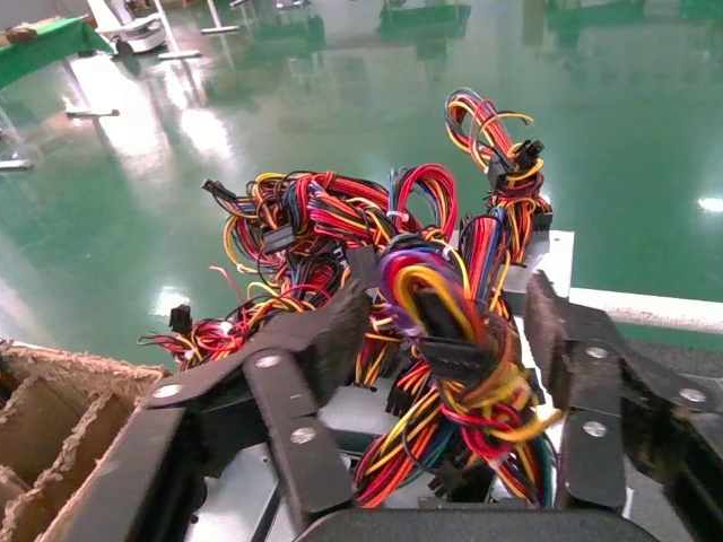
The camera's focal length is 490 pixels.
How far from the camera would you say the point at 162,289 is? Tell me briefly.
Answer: Maybe 7.5 feet.
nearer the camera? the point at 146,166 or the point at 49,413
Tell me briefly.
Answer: Pretty sure it's the point at 49,413.
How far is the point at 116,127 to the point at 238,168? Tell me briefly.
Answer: They're about 5.1 feet apart.
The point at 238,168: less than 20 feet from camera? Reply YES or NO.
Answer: YES
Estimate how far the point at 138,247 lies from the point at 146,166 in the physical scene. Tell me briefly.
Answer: Just about 3.3 feet.
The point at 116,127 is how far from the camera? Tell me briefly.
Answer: Close to 13.2 feet.
